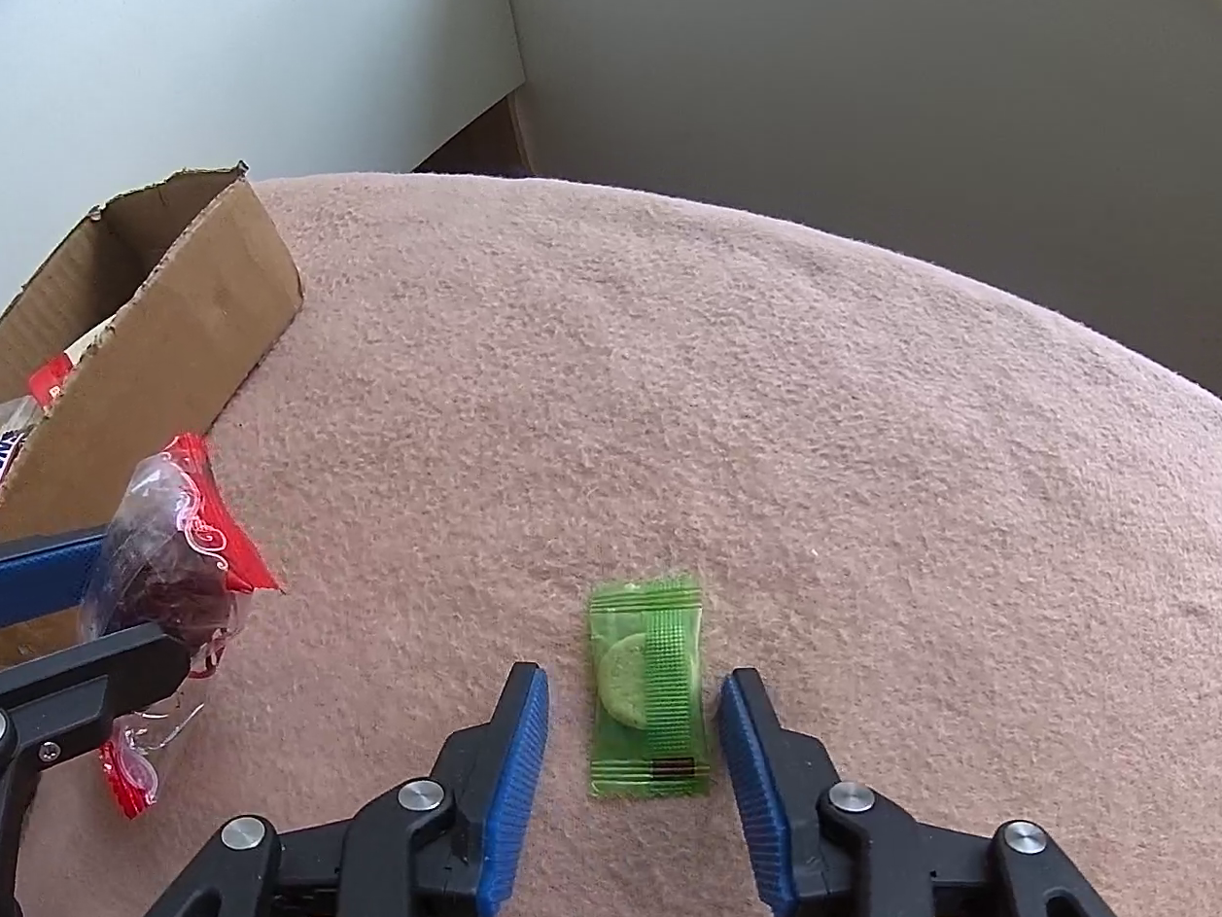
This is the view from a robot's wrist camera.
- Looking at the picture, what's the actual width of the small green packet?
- About 2.2 cm
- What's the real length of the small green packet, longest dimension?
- About 4.7 cm
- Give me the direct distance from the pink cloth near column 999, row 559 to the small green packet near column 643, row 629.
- About 9.2 cm
